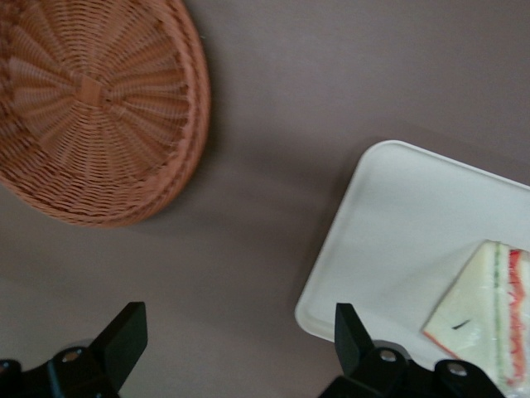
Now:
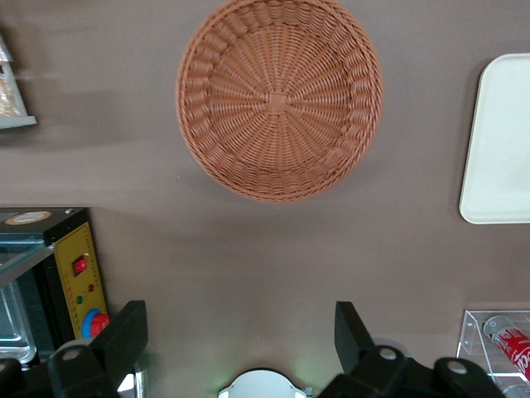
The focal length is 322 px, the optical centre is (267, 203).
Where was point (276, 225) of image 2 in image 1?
[77, 242]
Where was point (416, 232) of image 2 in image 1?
[240, 314]
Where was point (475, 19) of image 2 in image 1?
[374, 77]
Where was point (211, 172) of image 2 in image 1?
out of view
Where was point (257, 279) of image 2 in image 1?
[47, 294]
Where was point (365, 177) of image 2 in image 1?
[192, 227]
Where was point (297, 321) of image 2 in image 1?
hidden
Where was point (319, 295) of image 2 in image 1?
hidden
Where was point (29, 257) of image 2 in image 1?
out of view
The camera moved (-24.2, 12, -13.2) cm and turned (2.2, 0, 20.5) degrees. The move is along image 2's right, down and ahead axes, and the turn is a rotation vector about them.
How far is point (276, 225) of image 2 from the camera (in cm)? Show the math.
Same point in image 1: (77, 242)
Lens distortion: small
Without the rotation = (77, 242) rotated by (-2.2, 0, -20.5) degrees = (103, 319)
Shift in x = 103 - 276 = -173 px
Pixels from centre = 103 - 267 = -164 px
Depth = (focal length * move right - pixels from centre * move ahead) / shift = (322 * (-24.2) - (-164) * (-13.2)) / (-173) = (-7792.4 - 2164.8) / (-173) = -9957.2 / (-173) = 57.6 cm
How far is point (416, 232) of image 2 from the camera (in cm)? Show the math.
Same point in image 1: (240, 314)
Lens distortion: small
Without the rotation = (240, 314) rotated by (-2.2, 0, -20.5) degrees = (283, 330)
Shift in x = 283 - 416 = -133 px
Pixels from centre = 283 - 267 = 16 px
Depth = (focal length * move right - pixels from centre * move ahead) / shift = (322 * (-24.2) - 16 * (-13.2)) / (-133) = (-7792.4 - (-211.2)) / (-133) = -7581.2 / (-133) = 57.0 cm
